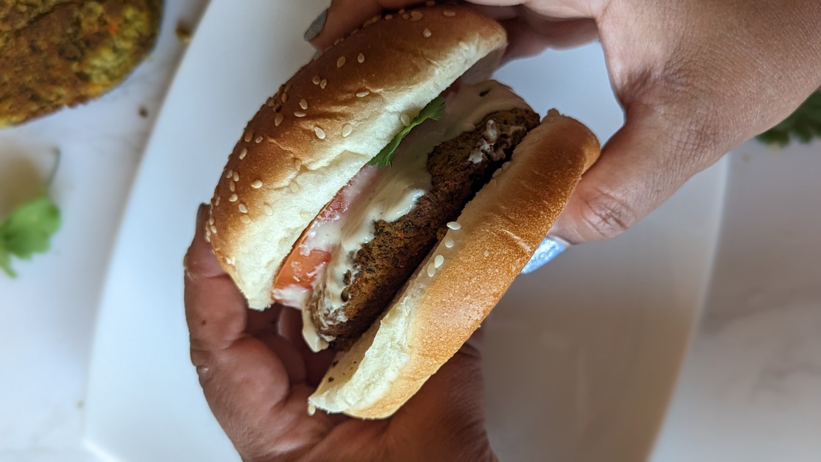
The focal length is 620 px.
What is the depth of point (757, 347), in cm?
25.6
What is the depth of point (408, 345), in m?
0.162
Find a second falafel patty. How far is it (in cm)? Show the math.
Position in the image: (422, 222)
Endpoints: (327, 337), (517, 108)
Apparent size = sqrt((517 - 327)**2 + (337 - 108)**2) = 298 px
Real size ~ 8.4 cm
Distance = focal length * real size / apparent size = 620 * 8.4 / 298 = 17.5 cm
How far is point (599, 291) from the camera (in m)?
0.248
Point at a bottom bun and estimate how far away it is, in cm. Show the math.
Position in the image: (462, 274)
Endpoints: (346, 413), (585, 126)
Apparent size = sqrt((585 - 346)**2 + (413 - 126)**2) = 373 px
Real size ~ 9.6 cm
Distance = focal length * real size / apparent size = 620 * 9.6 / 373 = 16.0 cm
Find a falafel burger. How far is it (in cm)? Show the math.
Position in the image: (391, 199)
Endpoints: (309, 410), (490, 19)
Apparent size = sqrt((490 - 309)**2 + (410 - 19)**2) = 431 px
Real size ~ 11.5 cm
Distance = focal length * real size / apparent size = 620 * 11.5 / 431 = 16.5 cm
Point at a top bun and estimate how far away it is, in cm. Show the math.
Position in the image: (333, 131)
Endpoints: (215, 252), (456, 6)
Apparent size = sqrt((456 - 215)**2 + (252 - 6)**2) = 344 px
Real size ~ 9.0 cm
Distance = focal length * real size / apparent size = 620 * 9.0 / 344 = 16.2 cm
